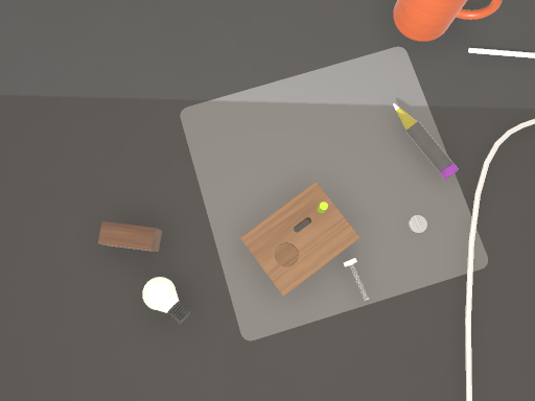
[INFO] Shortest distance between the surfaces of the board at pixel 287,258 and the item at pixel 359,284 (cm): 1
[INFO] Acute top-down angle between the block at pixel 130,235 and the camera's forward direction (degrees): 79
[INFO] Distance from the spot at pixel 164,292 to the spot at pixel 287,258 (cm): 13
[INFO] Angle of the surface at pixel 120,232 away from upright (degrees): 90
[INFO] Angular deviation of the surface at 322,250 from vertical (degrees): 90
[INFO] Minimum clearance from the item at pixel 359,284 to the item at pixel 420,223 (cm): 7
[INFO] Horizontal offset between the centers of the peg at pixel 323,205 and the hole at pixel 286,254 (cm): 6
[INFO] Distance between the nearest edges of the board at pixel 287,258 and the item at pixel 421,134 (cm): 12
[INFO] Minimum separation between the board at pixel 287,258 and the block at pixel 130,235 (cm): 9
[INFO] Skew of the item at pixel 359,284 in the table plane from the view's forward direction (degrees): 19
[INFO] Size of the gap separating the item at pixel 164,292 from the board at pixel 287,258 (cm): 8
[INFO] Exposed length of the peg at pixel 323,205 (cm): 2
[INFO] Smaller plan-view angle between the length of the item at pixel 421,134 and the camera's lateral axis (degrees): 54
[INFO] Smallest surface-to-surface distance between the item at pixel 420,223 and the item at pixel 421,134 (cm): 5
